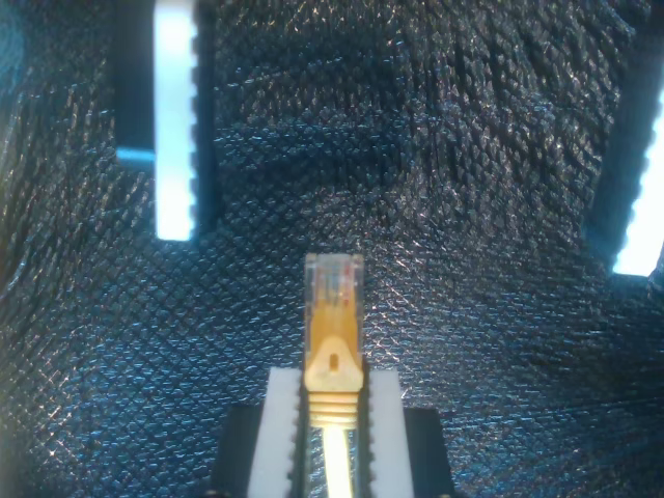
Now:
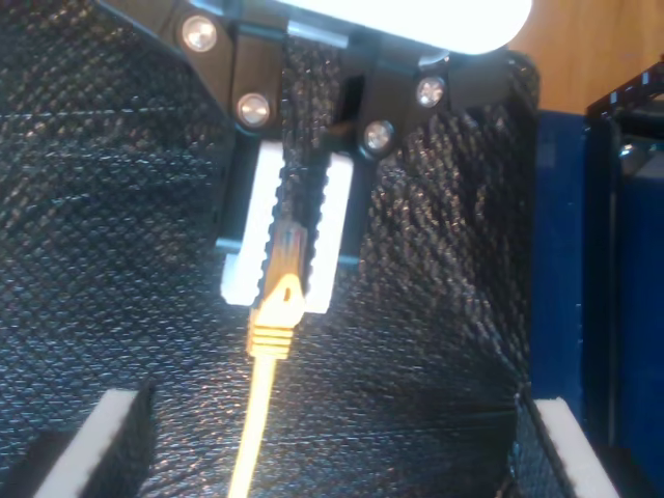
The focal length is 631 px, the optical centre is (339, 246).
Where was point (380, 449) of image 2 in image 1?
[561, 429]
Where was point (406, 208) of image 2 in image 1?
[559, 146]
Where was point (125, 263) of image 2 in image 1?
[253, 249]
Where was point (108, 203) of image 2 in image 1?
[227, 188]
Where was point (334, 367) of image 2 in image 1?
[495, 340]
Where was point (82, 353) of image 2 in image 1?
[224, 347]
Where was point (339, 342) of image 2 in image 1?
[497, 311]
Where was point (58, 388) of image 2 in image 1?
[205, 387]
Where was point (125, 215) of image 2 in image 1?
[246, 198]
